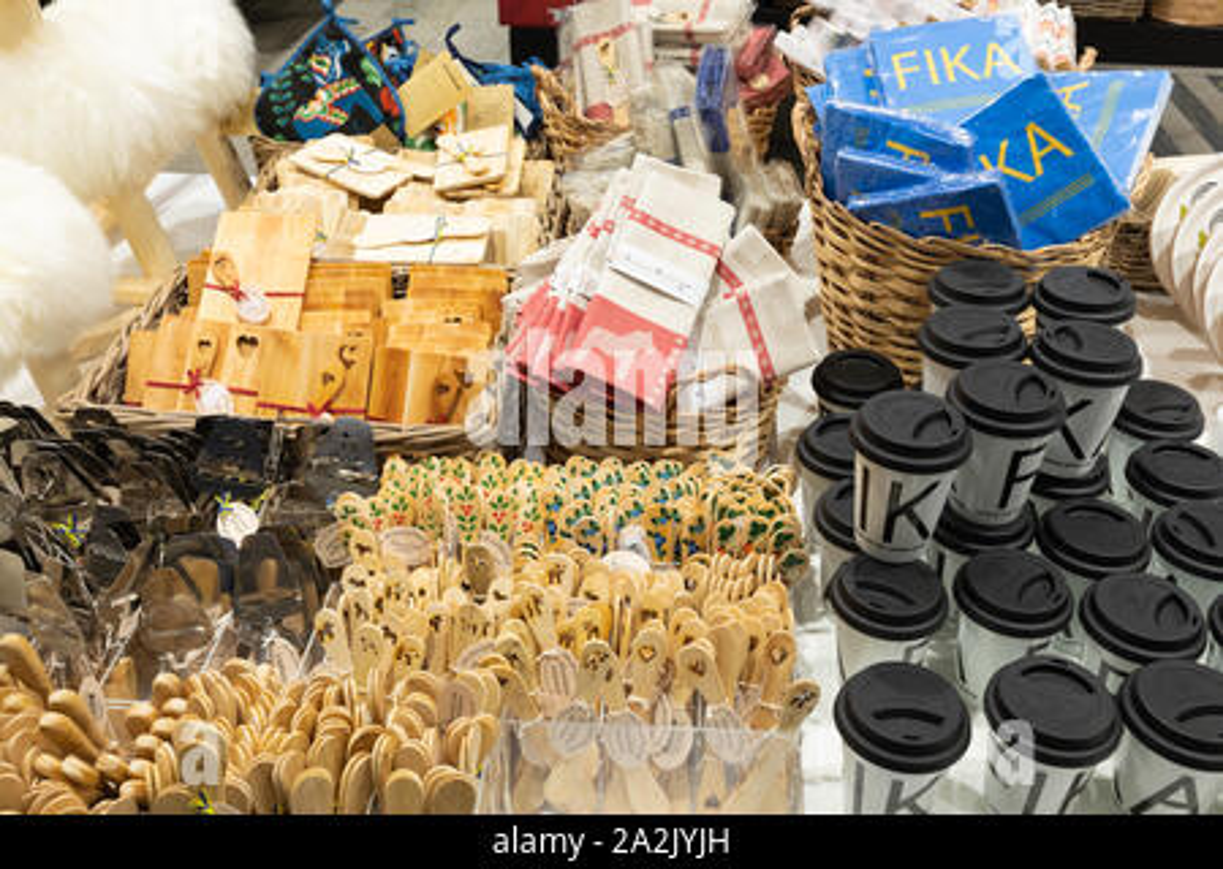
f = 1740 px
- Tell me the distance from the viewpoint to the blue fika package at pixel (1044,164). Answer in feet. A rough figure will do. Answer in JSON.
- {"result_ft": 5}
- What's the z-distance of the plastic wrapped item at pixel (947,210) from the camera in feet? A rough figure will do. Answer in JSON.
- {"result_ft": 5}
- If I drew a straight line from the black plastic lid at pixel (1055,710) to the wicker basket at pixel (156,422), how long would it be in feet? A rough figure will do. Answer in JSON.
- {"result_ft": 3}
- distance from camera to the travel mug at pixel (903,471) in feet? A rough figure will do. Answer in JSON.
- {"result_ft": 4}
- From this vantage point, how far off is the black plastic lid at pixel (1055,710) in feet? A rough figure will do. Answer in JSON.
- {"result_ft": 4}
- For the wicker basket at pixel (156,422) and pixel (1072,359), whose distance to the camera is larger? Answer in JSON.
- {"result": "wicker basket at pixel (156,422)"}
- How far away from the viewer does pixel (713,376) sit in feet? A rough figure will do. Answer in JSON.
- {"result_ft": 6}
